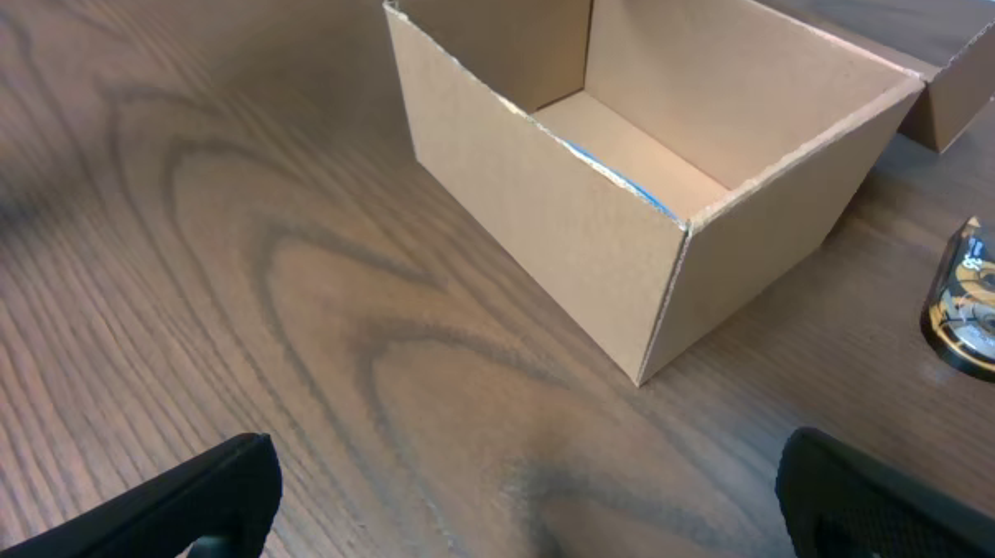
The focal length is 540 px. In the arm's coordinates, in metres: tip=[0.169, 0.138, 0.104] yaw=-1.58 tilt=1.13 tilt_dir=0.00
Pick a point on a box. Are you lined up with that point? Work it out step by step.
Box: pixel (544, 188)
Where the gripper would land if it went straight down: below the image
Error right in the image ≈ 0.008 m
Error up in the image ≈ 0.129 m
Image right, in the arm's axes = (cos(yaw), sin(yaw)) = (cos(-1.58), sin(-1.58)) = (-0.009, -1.000)
Image up, in the arm's axes = (-sin(yaw), cos(yaw)) = (1.000, -0.009)
Move = error right * image right + error up * image up = 0.008 * (-0.009, -1.000) + 0.129 * (1.000, -0.009) = (0.129, -0.009) m
New position = tip + move = (0.169, 0.138) + (0.129, -0.009) = (0.298, 0.129) m
Length of the move = sqrt(0.129^2 + (-0.009)^2) = 0.129 m
Lined up (within 0.02 m)? 0.129 >= 0.02, so no
